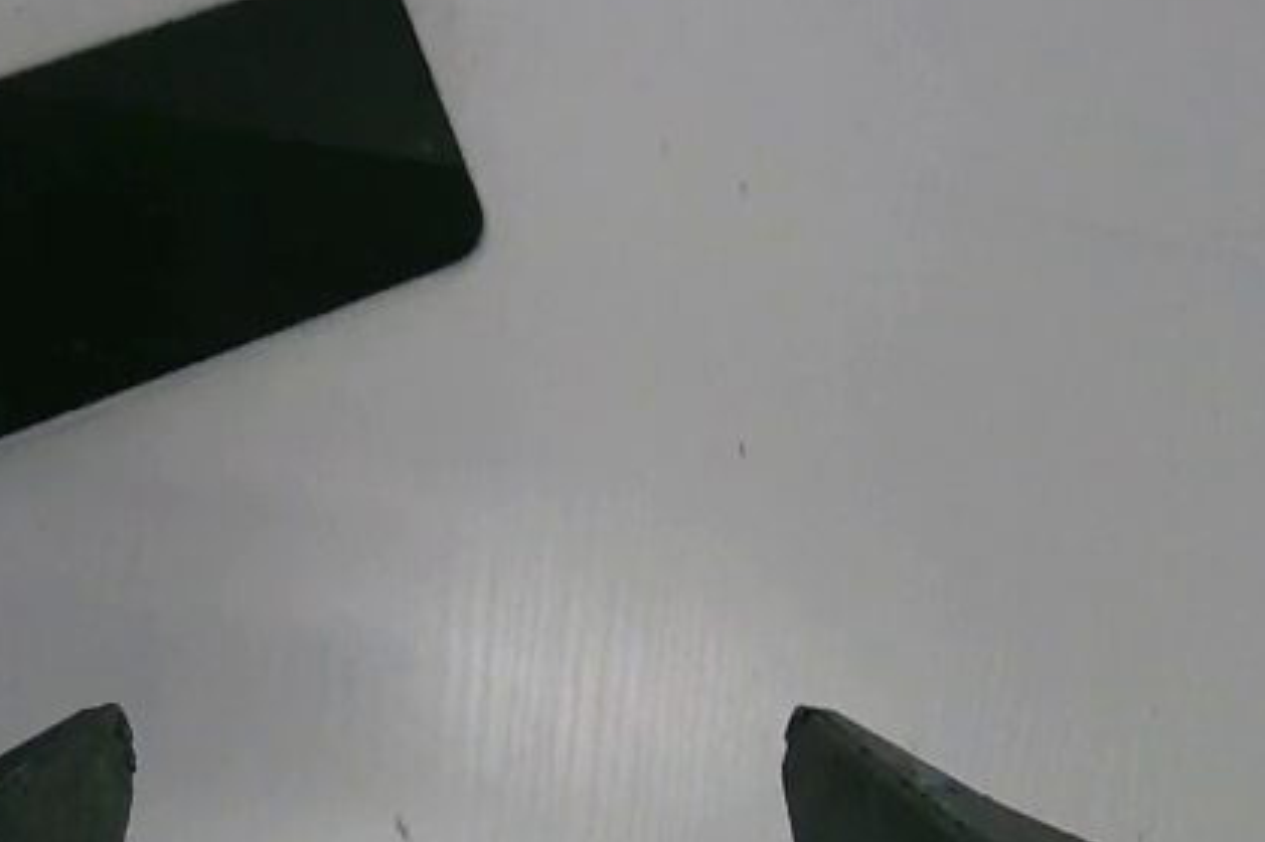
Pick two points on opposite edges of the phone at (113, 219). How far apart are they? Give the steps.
Physical size ≈ 6.9 cm
Opposite edges: (54, 60), (171, 371)
Size in pixels = sqrt((171 - 54)^2 + (371 - 60)^2) = 332 px
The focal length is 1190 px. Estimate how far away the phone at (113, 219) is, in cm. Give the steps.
Distance = focal length * physical size / size in pixels = 1190 * 6.9 / 332 = 24.7 cm
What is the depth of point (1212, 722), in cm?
32.5
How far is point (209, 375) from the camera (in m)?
0.265
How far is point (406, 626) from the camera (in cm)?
27.8
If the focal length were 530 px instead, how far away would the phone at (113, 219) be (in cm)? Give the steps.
Distance = focal length * physical size / size in pixels = 530 * 6.9 / 332 = 11.0 cm
